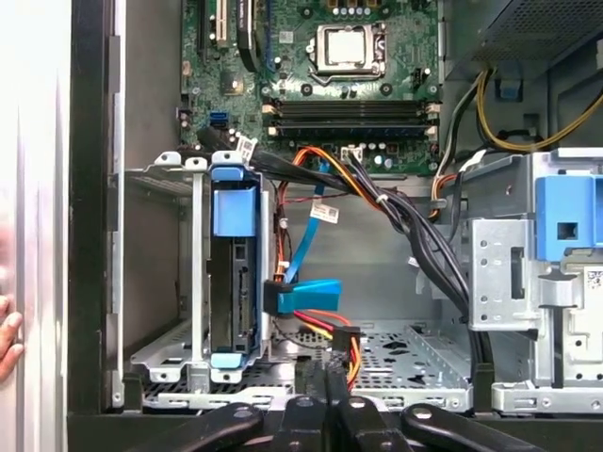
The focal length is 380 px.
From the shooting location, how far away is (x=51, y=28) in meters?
0.376

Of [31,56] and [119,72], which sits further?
[31,56]

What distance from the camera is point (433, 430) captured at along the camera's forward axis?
0.099 meters

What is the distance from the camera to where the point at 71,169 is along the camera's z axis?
0.643ft

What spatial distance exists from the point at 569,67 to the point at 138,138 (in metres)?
0.371

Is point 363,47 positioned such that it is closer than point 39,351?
Yes

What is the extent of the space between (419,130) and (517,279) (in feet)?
0.557

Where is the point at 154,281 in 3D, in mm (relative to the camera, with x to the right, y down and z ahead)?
(-116, 40, 298)

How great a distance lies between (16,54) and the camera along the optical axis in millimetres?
377

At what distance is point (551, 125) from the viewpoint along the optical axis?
1.145 ft

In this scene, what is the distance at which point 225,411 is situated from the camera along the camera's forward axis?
10.5 cm

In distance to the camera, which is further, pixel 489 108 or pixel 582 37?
pixel 489 108

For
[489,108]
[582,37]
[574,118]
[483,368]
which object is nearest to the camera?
[483,368]

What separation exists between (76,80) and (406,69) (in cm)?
27.7

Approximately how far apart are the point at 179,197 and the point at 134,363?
0.599 feet

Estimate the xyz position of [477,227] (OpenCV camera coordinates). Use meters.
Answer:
(0.096, -0.002, 0.202)

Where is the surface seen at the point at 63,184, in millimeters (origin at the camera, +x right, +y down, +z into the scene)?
(-240, -48, 375)

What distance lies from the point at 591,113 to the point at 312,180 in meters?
0.216

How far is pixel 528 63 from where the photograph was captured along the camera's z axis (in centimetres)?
32.3

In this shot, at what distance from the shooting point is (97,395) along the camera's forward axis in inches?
7.67

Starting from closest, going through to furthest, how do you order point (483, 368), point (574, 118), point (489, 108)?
1. point (483, 368)
2. point (574, 118)
3. point (489, 108)

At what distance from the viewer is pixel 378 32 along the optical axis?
34.9cm

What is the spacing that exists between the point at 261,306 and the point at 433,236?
0.444 feet
